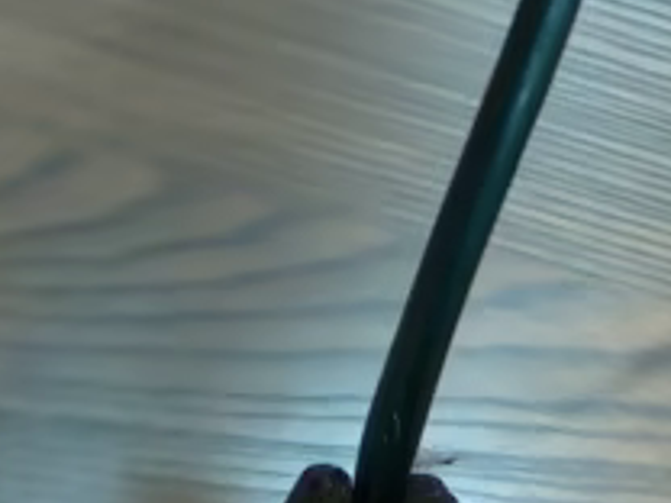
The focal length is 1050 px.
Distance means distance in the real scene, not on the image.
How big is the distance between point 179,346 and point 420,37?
0.108 metres

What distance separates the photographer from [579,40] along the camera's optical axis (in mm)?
265

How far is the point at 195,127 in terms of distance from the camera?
0.905 feet

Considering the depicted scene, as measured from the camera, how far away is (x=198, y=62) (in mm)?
271

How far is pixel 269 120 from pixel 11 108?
0.221ft

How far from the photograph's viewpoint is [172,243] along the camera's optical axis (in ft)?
0.937

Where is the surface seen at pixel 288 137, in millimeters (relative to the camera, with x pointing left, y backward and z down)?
(12, -276, -30)

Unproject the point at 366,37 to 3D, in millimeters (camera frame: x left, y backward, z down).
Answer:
(-8, -267, -55)

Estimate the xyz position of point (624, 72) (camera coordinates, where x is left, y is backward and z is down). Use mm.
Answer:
(-75, -268, -47)

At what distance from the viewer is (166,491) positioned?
309 mm

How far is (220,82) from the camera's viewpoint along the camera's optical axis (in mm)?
272

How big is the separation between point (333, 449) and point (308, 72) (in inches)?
4.22

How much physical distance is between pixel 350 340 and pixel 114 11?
0.355 ft

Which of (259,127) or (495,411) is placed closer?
(259,127)

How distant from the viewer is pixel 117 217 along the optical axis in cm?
28.4

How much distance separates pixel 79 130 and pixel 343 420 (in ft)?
0.354

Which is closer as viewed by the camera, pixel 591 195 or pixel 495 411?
pixel 591 195

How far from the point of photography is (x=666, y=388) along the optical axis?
29.4 centimetres

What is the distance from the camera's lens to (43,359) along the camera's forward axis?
0.975ft

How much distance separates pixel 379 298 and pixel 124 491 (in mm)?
93
